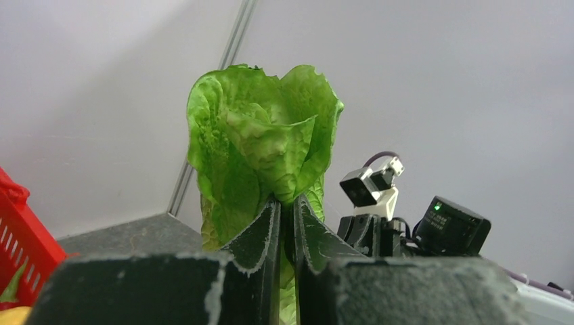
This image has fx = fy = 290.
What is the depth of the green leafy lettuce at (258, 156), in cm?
13.1
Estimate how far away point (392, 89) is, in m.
0.727
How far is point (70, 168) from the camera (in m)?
0.624
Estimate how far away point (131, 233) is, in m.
0.766
